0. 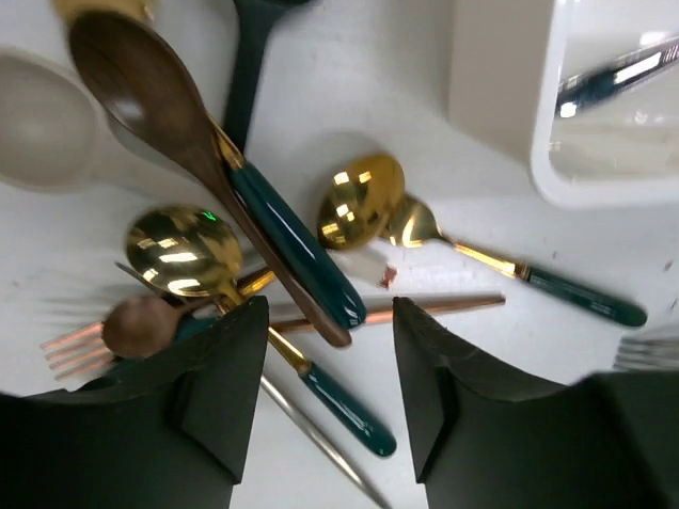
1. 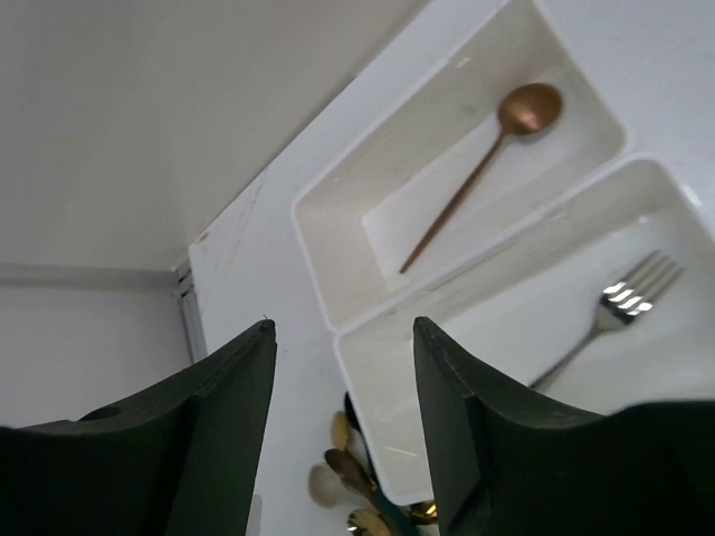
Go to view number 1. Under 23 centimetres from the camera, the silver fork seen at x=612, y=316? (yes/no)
No
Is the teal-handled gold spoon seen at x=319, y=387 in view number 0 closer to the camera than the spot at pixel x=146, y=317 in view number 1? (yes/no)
Yes
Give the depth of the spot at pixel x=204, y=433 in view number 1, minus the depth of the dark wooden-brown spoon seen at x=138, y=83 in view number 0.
-6.0 centimetres
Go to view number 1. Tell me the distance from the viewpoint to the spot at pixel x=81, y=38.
37.9 centimetres
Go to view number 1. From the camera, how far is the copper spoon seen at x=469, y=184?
39.9 centimetres
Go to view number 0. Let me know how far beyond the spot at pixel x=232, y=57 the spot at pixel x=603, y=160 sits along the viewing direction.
3.0 centimetres
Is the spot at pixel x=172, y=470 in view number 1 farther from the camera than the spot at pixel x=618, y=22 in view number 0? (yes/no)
No
